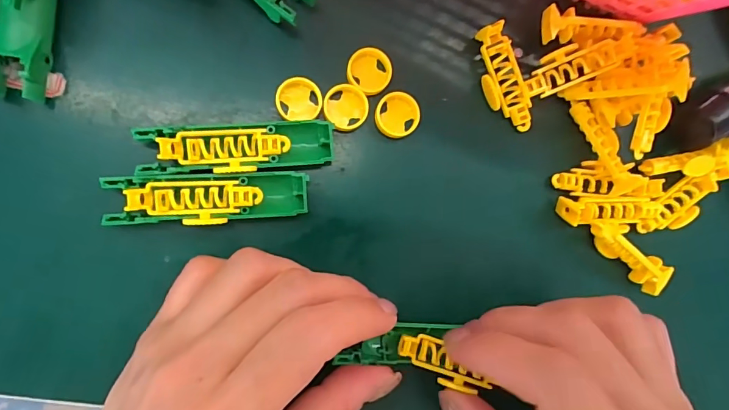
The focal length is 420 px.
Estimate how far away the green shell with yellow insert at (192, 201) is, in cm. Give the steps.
Edge pixels: (100, 185), (309, 179)
Real size ≈ 8.4 cm
Apparent size = √((309 − 100)² + (185 − 179)²) = 209 px
Distance from the camera = focal length × real size / apparent size = 420 × 8.4 / 209 = 16.9 cm
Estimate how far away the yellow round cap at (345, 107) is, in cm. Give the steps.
Edge pixels: (345, 83), (345, 131)
Real size ≈ 2.1 cm
Apparent size = 131 − 83 = 48 px
Distance from the camera = focal length × real size / apparent size = 420 × 2.1 / 48 = 18.4 cm
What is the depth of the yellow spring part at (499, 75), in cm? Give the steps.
Edge pixels: (483, 27), (519, 132)
Real size ≈ 5.0 cm
Apparent size = √((519 − 483)² + (132 − 27)²) = 111 px
Distance from the camera = focal length × real size / apparent size = 420 × 5.0 / 111 = 18.9 cm
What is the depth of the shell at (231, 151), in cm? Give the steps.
Edge pixels: (132, 136), (332, 128)
Real size ≈ 8.1 cm
Apparent size = √((332 − 132)² + (136 − 128)²) = 200 px
Distance from the camera = focal length × real size / apparent size = 420 × 8.1 / 200 = 17.0 cm
